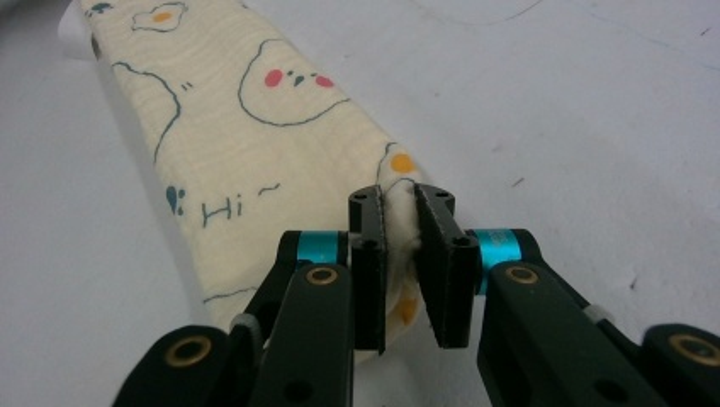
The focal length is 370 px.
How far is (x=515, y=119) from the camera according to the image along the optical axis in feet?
0.426

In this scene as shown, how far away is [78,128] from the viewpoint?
197 millimetres

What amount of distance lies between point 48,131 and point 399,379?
0.747 ft

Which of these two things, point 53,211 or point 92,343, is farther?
point 53,211

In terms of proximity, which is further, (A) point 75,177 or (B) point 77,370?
(A) point 75,177

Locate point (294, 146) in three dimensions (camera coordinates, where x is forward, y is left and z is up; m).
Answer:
(0.135, 0.024, 0.021)

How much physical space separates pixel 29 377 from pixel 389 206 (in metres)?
0.145

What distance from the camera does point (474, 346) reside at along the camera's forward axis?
0.320 feet

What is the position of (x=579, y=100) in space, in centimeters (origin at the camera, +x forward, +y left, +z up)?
(12.7, -7.6, 3.5)

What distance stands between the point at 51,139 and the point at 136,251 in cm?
10.9

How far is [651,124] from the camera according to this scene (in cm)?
11.6

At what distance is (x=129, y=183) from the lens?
0.166 m

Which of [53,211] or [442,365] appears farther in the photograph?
[53,211]

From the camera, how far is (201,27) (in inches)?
7.52

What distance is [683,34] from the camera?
0.128 meters

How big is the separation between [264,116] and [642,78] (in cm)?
13.8

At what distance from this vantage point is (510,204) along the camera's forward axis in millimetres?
116
